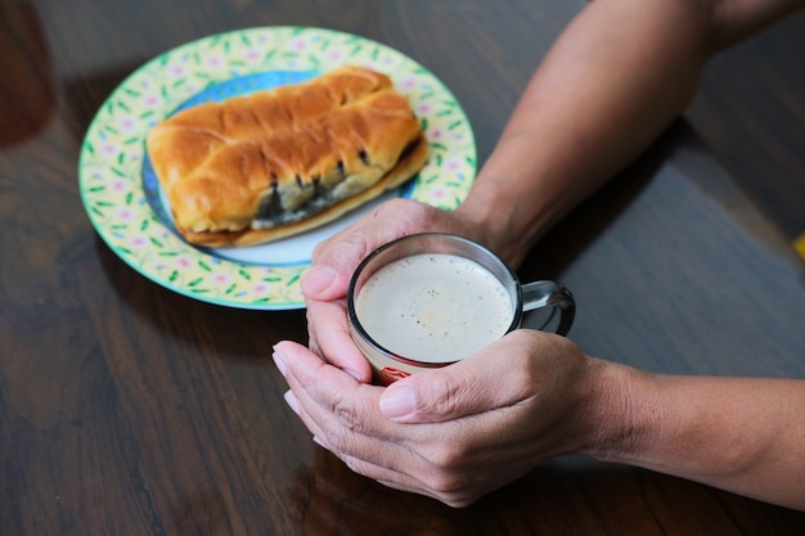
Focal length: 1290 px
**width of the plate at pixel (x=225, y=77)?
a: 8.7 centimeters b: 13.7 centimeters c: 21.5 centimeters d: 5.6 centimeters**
c

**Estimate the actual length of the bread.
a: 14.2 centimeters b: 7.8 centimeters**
a

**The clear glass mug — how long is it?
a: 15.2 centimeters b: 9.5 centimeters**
b

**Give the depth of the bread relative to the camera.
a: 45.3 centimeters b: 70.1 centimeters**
b

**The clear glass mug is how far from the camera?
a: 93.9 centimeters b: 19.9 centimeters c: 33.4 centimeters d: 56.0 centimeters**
d

